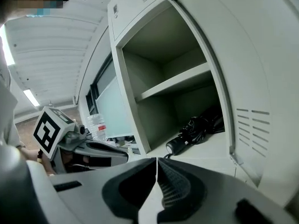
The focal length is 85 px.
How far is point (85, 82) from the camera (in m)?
2.114
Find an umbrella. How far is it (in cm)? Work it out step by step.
Pixel: (195, 129)
Opposite edges: (188, 122), (199, 143)
Span in pixels = sqrt((199 - 188)**2 + (143 - 122)**2) = 24 px
Physical span ~ 7.1 cm
Depth = focal length * physical span / span in pixels = 85 * 7.1 / 24 = 25.1 cm
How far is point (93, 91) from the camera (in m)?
2.314
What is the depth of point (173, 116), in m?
0.565
